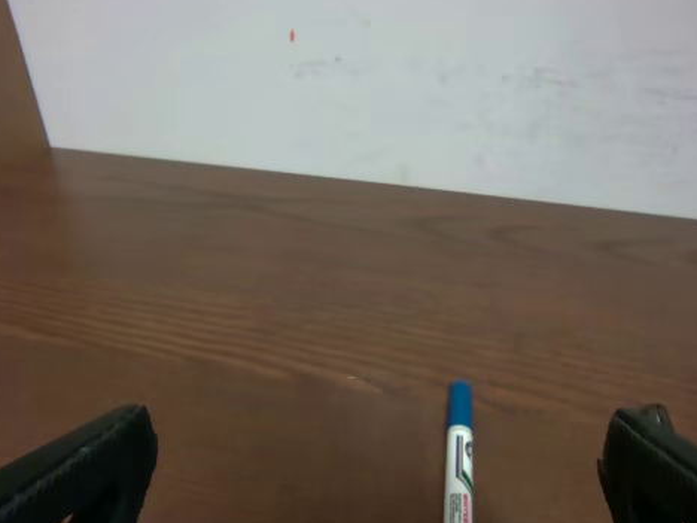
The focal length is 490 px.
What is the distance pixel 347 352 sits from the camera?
1.172ft

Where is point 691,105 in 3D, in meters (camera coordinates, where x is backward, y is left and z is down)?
(-0.503, -0.375, -0.171)

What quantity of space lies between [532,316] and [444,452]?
16.4 centimetres

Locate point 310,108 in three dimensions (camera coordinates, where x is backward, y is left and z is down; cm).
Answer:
(-61.1, 4.7, -19.3)

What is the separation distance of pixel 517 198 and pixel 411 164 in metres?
0.14

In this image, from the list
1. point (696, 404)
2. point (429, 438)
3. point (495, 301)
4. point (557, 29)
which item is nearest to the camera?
point (429, 438)

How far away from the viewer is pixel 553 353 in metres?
0.36

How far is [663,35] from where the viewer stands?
0.48m

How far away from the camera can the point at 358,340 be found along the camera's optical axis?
1.211 feet

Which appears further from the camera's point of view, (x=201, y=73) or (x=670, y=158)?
(x=201, y=73)

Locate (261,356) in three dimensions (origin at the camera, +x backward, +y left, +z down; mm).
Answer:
(-354, 62, 69)

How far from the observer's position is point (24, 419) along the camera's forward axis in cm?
30.5

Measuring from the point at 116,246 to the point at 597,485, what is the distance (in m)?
0.46

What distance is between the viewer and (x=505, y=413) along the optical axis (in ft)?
1.02

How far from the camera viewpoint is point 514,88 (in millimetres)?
540

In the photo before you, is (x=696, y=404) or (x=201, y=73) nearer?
(x=696, y=404)

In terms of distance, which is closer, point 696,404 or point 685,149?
point 696,404

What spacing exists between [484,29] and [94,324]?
0.48 meters

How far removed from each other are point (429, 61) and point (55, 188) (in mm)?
477

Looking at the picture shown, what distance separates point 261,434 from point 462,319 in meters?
0.18

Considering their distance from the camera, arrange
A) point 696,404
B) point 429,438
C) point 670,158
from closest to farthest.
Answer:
point 429,438
point 696,404
point 670,158

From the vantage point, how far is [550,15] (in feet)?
1.62

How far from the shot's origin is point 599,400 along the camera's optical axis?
319mm
